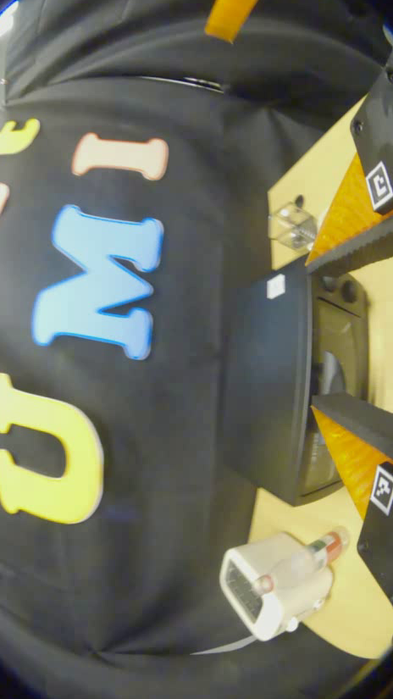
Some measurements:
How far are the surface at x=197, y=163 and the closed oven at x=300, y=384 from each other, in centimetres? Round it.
About 76 centimeters
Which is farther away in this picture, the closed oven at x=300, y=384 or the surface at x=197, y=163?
The surface at x=197, y=163
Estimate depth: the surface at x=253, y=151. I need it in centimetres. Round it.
About 80 centimeters
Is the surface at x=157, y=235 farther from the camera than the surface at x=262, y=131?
No
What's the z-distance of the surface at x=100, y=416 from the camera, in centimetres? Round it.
About 57 centimeters
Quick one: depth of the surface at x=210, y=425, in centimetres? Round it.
About 65 centimeters
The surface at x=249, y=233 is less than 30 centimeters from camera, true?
No
